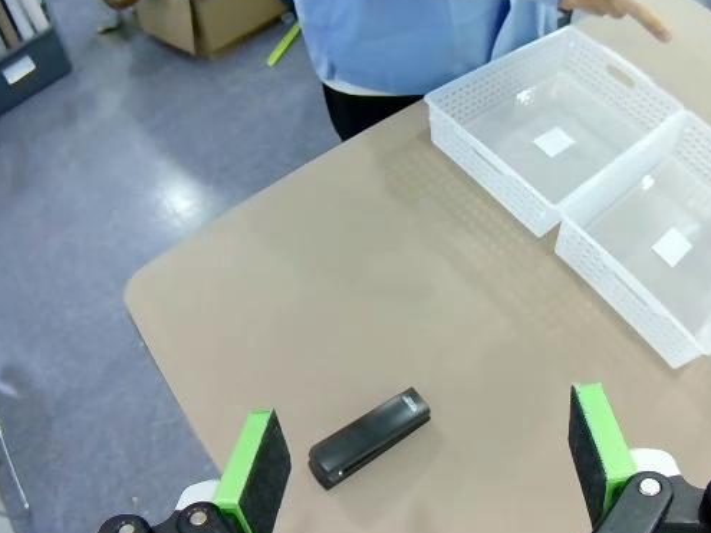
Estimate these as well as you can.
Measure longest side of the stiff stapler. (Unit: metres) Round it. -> 0.12 meters.
